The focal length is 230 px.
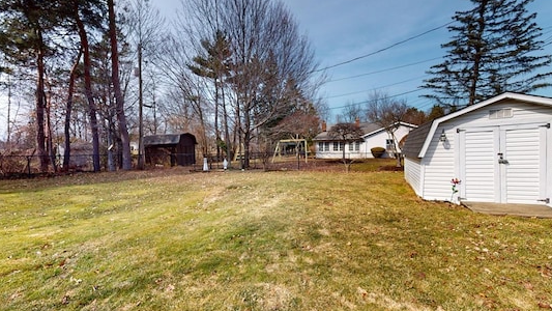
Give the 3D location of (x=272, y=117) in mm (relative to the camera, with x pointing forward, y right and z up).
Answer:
(15353, -209, 2476)

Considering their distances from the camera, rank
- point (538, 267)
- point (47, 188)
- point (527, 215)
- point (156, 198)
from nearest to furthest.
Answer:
point (538, 267), point (527, 215), point (156, 198), point (47, 188)

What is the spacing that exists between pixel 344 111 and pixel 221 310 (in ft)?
127

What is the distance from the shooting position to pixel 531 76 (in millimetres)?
15062

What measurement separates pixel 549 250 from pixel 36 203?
10.9 m

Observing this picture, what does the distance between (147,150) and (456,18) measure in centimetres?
2458

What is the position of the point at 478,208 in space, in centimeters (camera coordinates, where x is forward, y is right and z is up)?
(530, 468, -124)

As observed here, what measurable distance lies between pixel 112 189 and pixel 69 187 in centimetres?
204

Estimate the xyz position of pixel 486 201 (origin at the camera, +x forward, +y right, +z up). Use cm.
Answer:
(582, 532, -117)

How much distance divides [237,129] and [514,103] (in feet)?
43.5

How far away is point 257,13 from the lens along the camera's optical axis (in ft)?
47.0

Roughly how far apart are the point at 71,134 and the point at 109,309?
26359 millimetres

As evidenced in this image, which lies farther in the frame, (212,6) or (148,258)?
(212,6)

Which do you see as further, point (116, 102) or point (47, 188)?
point (116, 102)

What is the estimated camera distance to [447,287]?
2482mm

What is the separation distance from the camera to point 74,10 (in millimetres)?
12622

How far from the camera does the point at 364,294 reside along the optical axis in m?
2.39

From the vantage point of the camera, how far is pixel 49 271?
288cm

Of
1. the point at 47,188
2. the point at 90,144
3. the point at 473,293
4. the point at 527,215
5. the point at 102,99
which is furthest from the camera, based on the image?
the point at 90,144

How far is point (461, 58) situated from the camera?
1588 centimetres

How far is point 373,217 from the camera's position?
4.79 m

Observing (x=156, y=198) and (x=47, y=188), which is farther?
(x=47, y=188)

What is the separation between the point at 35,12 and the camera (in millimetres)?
11368
